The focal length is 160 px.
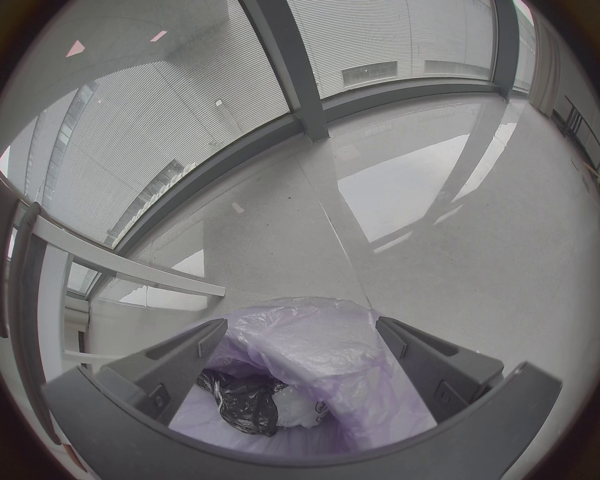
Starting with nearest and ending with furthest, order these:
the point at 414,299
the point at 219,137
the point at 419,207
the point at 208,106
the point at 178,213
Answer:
the point at 414,299 → the point at 419,207 → the point at 208,106 → the point at 219,137 → the point at 178,213

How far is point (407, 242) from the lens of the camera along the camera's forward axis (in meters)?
0.305

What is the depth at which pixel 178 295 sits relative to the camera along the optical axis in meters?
0.448

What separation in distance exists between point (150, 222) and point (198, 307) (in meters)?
0.582

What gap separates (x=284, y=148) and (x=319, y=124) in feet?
0.501

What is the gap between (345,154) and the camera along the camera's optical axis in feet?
1.432

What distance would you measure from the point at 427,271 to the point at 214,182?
75.4cm

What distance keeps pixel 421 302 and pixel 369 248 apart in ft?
0.497

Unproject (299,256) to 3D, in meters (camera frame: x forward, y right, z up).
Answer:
(0.369, 0.001, -0.037)

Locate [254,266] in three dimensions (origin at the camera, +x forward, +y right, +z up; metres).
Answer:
(0.396, -0.111, -0.065)

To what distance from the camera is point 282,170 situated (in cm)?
49.1

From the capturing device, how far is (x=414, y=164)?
356mm

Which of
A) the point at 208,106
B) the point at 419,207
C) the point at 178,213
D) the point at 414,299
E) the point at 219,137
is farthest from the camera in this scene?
the point at 178,213

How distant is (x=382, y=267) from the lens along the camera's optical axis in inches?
12.04

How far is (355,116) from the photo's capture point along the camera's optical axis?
19.54 inches

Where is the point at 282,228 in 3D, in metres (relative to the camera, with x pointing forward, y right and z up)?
(0.409, -0.041, 0.029)

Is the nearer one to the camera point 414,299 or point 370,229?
point 414,299

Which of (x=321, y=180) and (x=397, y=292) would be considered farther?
(x=321, y=180)

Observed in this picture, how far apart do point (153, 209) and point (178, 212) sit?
0.181 m

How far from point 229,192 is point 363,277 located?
19.91 inches

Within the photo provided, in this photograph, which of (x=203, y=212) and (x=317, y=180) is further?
(x=203, y=212)

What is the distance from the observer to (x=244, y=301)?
0.369m

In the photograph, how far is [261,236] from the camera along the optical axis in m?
0.421
